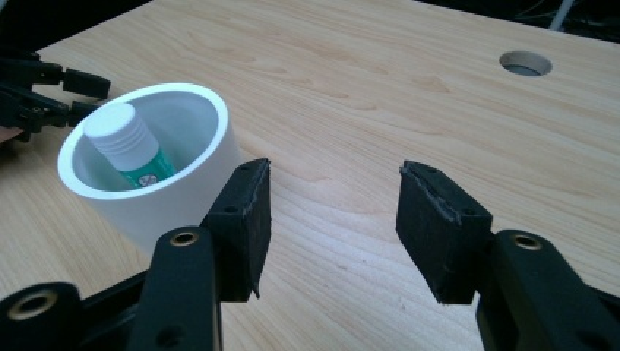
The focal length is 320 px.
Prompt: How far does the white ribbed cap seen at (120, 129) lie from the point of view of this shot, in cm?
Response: 15.1

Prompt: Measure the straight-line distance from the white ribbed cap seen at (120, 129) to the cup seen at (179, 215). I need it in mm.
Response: 50

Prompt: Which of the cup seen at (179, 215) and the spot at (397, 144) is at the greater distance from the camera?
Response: spot at (397, 144)

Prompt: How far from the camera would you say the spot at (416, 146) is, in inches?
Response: 10.7

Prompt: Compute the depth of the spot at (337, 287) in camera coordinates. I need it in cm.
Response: 20.0

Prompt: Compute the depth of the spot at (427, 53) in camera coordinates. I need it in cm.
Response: 36.3

